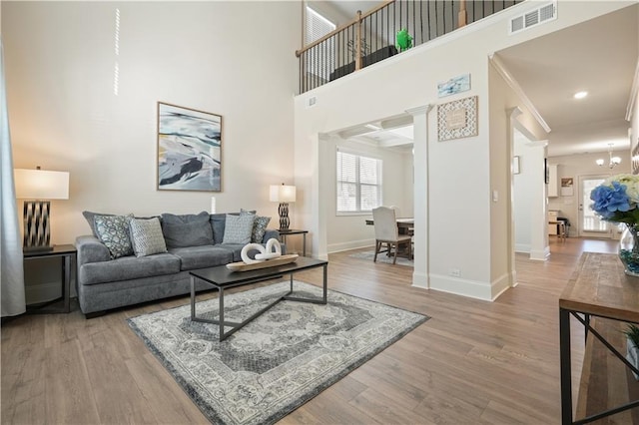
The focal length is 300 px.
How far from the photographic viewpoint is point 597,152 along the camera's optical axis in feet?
29.3

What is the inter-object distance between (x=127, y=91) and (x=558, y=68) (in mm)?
5182

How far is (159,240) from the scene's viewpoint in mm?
3301

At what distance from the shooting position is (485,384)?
1.66 metres

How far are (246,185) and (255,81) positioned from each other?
178cm

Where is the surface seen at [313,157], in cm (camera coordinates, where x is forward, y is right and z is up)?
(527, -12, 99)

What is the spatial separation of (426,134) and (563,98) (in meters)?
2.49

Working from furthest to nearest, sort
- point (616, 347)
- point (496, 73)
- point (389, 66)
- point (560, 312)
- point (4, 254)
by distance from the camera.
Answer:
1. point (389, 66)
2. point (496, 73)
3. point (4, 254)
4. point (616, 347)
5. point (560, 312)

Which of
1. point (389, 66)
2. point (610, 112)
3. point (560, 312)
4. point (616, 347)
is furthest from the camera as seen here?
point (610, 112)

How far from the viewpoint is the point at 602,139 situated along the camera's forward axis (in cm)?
703

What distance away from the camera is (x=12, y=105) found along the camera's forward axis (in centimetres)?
298

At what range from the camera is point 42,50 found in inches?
124

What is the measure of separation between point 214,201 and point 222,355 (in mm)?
2959

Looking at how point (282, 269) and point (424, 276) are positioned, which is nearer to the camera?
point (282, 269)

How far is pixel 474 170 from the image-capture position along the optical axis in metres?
3.23

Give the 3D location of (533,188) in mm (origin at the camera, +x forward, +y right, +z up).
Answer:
(5695, 4121, 471)

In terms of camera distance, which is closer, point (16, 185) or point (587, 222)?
point (16, 185)

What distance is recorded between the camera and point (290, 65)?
5555 mm

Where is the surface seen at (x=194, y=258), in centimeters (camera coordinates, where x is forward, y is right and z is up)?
(324, -137, -51)

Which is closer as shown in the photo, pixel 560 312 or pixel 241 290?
pixel 560 312

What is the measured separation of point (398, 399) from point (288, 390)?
59 centimetres

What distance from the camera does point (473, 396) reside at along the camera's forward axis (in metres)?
1.56

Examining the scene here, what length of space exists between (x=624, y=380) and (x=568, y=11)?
3.04m
